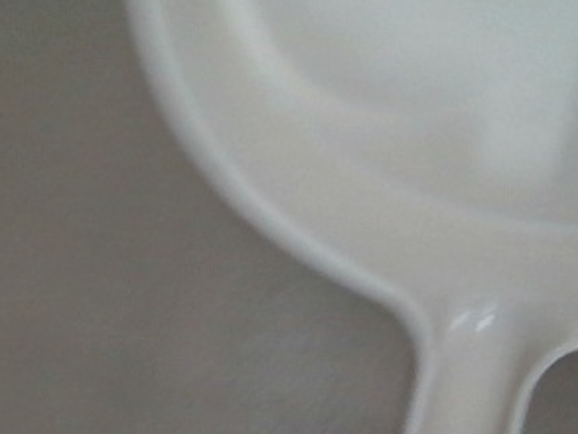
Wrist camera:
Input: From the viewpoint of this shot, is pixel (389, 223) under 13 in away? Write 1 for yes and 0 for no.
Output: 1
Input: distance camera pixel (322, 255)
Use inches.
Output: 10.0 in
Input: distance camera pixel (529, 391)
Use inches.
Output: 9.9 in
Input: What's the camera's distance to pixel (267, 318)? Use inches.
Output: 10.5 in
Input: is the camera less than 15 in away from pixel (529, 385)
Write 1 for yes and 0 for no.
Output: 1
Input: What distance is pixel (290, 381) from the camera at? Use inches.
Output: 10.7 in
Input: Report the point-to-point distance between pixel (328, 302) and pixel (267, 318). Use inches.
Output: 0.9 in
